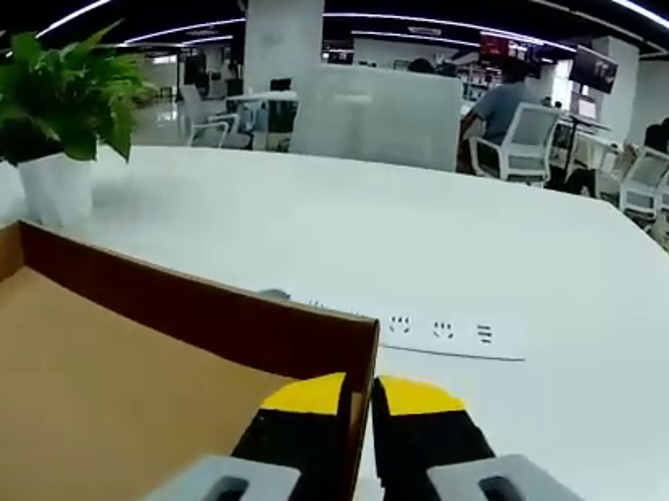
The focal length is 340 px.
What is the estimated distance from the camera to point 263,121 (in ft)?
11.946

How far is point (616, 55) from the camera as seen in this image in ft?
10.886

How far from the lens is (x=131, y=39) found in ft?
13.994

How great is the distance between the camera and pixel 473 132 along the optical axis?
2177 mm

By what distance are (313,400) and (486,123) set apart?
7.940ft

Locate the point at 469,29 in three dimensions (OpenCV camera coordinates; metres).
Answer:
(2.105, -3.415, 4.169)

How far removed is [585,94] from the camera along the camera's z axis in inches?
93.22

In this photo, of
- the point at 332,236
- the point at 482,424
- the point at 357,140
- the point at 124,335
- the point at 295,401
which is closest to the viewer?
the point at 295,401

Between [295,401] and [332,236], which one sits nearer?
[295,401]

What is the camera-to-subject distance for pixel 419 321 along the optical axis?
32.5cm

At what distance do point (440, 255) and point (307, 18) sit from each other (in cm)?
535.5

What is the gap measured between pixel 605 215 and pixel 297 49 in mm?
5156

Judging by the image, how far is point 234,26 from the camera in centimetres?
443.0

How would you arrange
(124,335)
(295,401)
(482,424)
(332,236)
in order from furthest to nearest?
1. (332,236)
2. (482,424)
3. (124,335)
4. (295,401)

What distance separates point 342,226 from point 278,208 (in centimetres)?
12.2

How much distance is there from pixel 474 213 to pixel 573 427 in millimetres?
442

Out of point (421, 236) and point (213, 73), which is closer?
point (421, 236)

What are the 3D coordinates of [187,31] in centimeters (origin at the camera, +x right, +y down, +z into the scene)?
(-249.7, -357.1, 439.1)

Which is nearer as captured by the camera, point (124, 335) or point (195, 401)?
point (195, 401)

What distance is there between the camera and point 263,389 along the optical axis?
152mm

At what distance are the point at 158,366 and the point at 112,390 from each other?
0.032 metres

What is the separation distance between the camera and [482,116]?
2052 millimetres

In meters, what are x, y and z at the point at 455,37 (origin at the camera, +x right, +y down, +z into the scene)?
(1.868, -3.275, 4.272)
